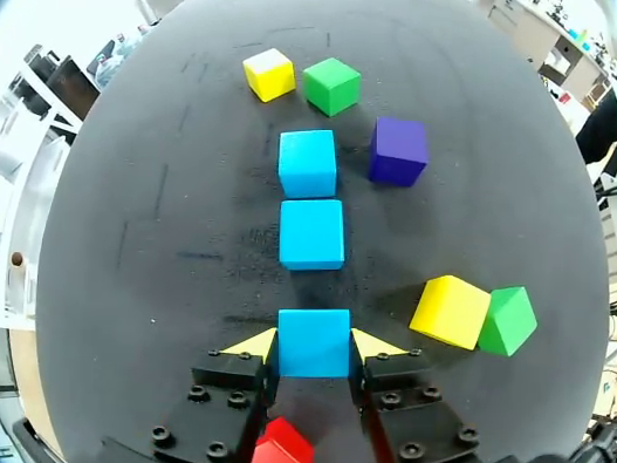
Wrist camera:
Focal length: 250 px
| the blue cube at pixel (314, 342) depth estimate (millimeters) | 99 |
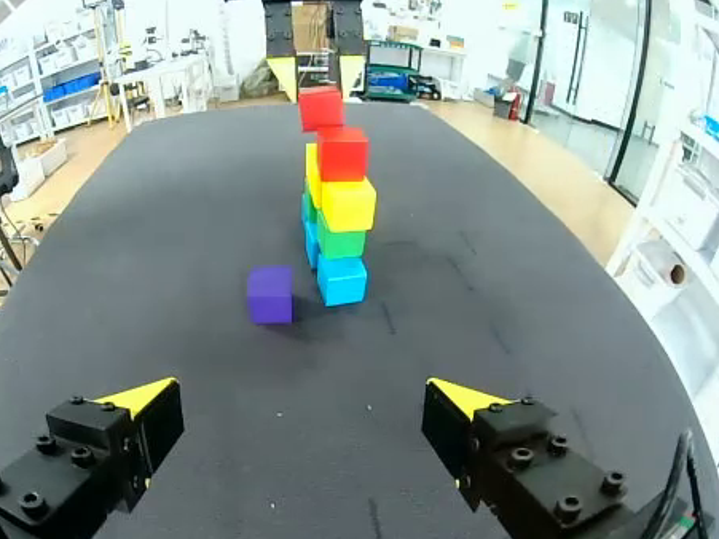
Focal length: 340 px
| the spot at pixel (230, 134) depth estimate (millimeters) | 521 |
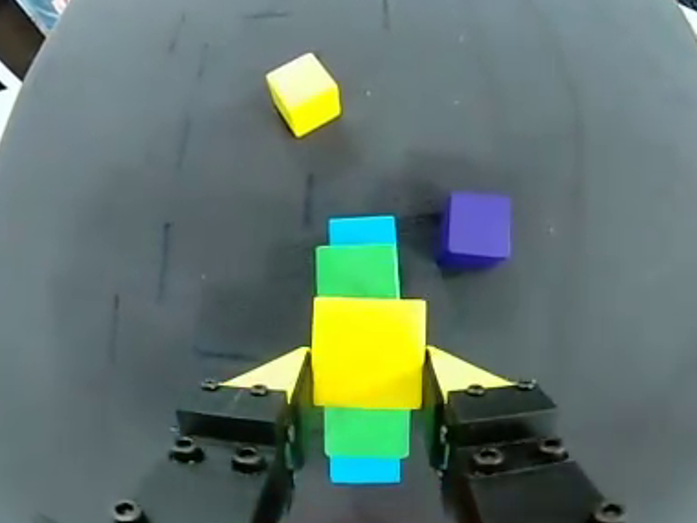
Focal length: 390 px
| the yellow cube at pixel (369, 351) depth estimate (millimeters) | 119 |
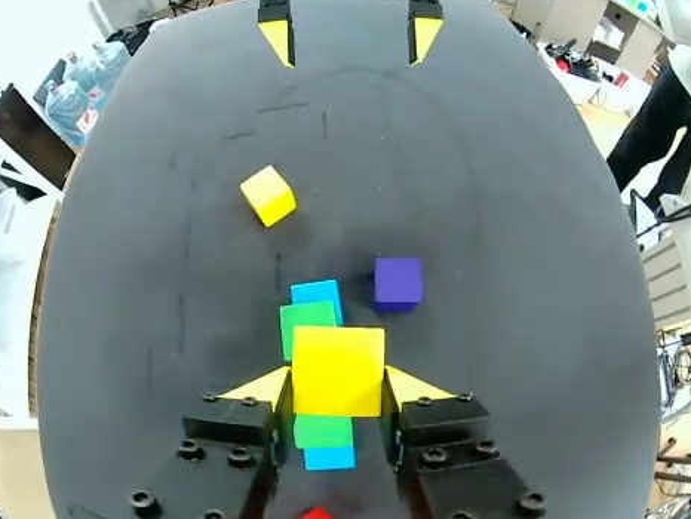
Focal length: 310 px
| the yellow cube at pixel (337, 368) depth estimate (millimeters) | 112 |
